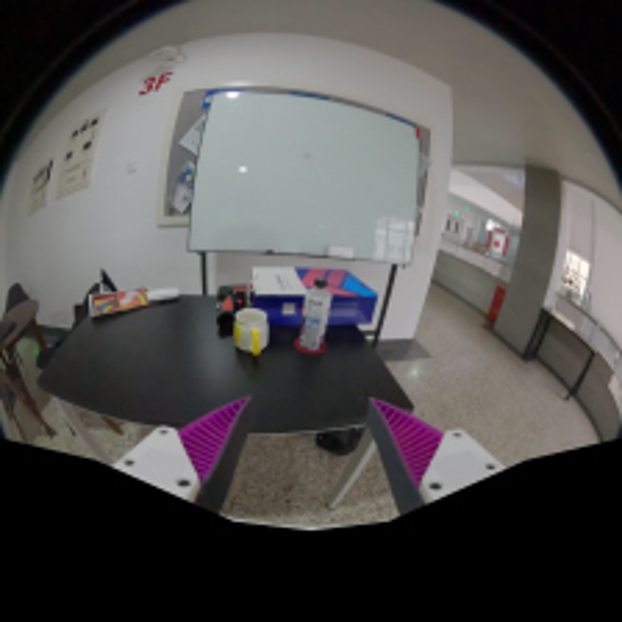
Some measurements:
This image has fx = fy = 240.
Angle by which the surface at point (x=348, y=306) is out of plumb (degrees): 2 deg
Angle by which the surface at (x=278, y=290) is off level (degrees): 5 deg
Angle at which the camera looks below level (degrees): 24 deg
